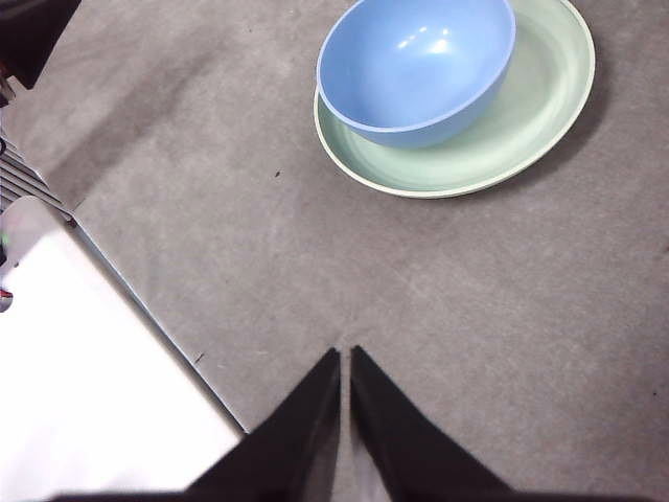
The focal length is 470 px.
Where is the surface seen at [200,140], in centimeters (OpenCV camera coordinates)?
(-13.1, -10.0, 43.5)

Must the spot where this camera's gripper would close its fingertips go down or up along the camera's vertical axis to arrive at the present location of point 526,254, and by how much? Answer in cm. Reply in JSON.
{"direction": "up", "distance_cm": 2.6}

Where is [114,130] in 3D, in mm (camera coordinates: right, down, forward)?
(-231, -121, 480)

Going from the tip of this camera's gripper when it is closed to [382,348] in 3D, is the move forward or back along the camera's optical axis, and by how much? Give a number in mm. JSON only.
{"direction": "forward", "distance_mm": 183}

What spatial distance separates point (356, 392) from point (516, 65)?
1.095 feet

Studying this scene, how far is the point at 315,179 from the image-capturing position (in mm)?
377

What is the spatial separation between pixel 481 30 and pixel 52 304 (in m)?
0.412

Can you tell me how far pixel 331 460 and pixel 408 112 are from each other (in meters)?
0.309

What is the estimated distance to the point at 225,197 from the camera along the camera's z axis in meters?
0.399

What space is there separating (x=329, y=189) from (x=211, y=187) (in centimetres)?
11.1

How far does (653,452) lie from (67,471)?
377 millimetres

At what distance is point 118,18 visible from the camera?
0.558 m

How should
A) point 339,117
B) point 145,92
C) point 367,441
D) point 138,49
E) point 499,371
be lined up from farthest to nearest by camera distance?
point 138,49, point 145,92, point 339,117, point 499,371, point 367,441

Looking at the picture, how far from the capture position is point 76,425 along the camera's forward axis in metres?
0.355

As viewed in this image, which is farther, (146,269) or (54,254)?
(54,254)

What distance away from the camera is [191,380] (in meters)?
0.341

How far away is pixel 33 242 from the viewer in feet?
1.470

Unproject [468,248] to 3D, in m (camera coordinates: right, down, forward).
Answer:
(0.083, -0.001, 0.312)

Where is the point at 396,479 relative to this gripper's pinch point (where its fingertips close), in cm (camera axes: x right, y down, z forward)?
(0.7, 0.4, -5.5)

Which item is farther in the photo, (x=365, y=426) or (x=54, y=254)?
(x=54, y=254)

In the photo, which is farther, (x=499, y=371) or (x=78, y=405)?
(x=78, y=405)

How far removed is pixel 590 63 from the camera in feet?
1.008

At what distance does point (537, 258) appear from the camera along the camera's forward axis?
0.294 meters

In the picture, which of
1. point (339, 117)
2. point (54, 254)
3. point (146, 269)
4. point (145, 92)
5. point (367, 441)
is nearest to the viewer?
point (367, 441)

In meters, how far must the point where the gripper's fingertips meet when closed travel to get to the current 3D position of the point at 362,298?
0.201

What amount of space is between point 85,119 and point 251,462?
0.530 metres

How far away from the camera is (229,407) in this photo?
0.325 m
